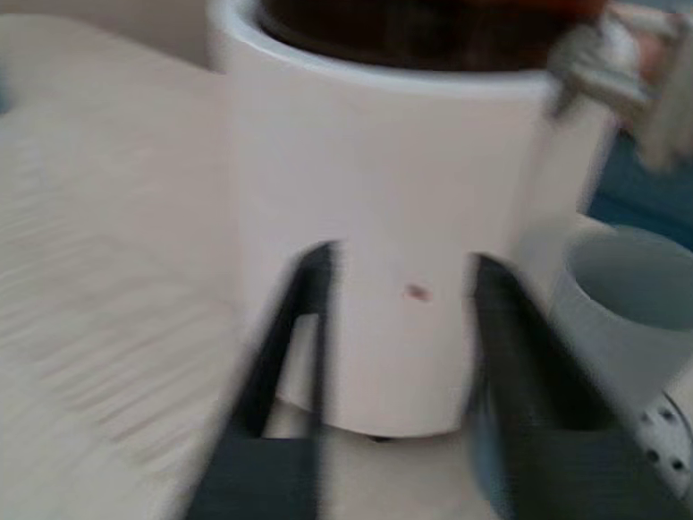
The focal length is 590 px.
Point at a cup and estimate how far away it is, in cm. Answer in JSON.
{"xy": [643, 306], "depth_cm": 30.4}
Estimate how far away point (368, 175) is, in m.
0.248
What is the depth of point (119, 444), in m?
0.369
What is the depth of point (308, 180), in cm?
26.2
